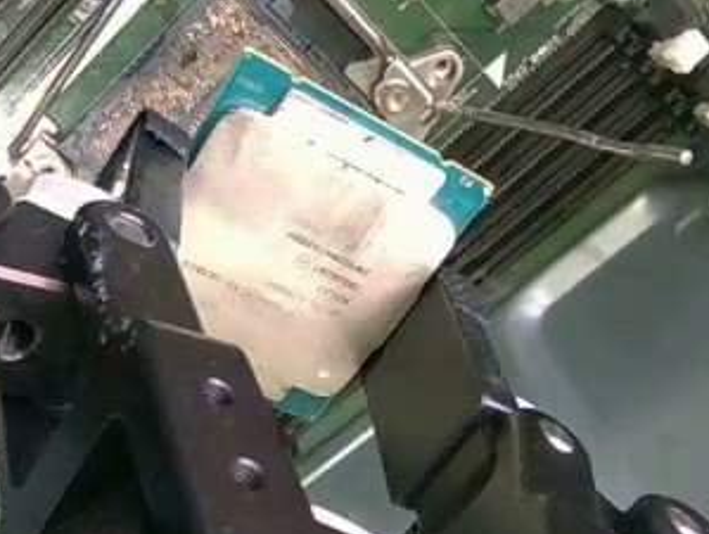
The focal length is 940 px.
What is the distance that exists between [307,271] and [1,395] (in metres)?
0.06

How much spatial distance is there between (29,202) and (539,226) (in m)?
0.16

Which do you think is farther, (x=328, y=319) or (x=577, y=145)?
(x=577, y=145)

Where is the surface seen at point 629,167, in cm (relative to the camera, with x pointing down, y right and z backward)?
(-2.5, 6.9, -24.9)

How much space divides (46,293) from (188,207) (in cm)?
4.1

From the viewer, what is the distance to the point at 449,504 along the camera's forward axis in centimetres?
12.6

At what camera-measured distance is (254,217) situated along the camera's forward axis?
144mm

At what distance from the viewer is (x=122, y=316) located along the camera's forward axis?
94mm

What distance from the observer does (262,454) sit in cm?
8.3

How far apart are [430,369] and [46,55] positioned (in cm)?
12.1

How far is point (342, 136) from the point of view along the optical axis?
0.14m

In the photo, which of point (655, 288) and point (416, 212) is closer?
point (416, 212)

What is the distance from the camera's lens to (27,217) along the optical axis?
113 mm

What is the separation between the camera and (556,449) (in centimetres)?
12.5

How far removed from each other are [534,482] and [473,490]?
1.2cm

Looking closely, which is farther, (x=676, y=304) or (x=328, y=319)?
(x=676, y=304)

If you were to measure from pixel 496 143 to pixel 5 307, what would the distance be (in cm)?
16.1

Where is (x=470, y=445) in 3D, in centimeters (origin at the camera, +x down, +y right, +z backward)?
(2.4, 1.6, -13.1)

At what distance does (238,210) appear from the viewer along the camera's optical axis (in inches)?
5.61

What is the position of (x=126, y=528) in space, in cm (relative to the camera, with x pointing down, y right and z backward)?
(2.2, -1.9, -7.6)

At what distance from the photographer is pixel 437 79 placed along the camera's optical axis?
22.9 cm

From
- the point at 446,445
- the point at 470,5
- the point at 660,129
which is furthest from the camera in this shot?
the point at 660,129

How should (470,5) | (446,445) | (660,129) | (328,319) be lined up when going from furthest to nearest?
(660,129) > (470,5) > (328,319) > (446,445)
